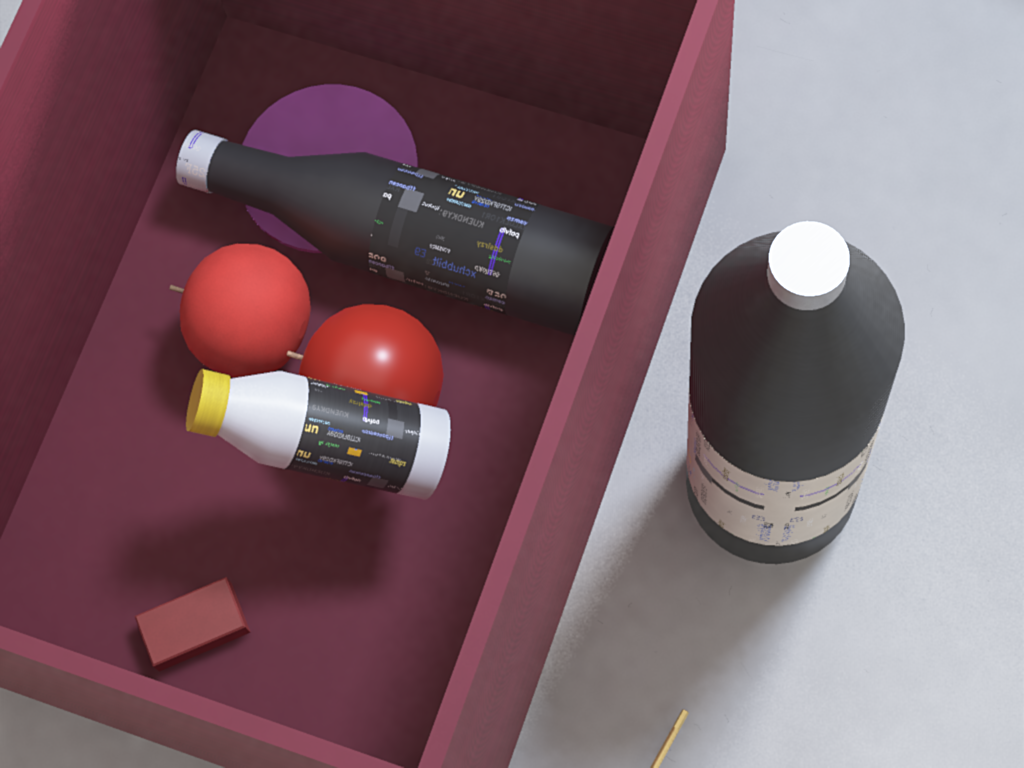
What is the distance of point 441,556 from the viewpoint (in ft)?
3.60

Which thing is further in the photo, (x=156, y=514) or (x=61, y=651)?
(x=156, y=514)

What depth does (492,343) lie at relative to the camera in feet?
3.71

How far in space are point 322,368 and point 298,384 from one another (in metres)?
0.05

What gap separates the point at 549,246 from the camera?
3.539ft

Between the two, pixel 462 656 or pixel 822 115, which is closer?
pixel 462 656

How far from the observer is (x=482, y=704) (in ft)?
2.97

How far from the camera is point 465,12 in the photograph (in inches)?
43.06

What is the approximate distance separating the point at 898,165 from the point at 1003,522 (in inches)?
8.02

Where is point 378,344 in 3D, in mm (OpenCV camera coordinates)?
(-66, -20, 1056)

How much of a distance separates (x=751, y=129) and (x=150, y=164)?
328 mm

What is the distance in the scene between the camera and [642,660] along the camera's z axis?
1.08m

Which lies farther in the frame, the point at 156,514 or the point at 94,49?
the point at 156,514

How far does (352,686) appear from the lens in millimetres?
1080

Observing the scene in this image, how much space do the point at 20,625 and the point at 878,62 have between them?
1.804ft

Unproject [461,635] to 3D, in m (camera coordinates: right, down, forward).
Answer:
(-0.026, 0.128, 1.084)

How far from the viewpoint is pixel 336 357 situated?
41.57 inches

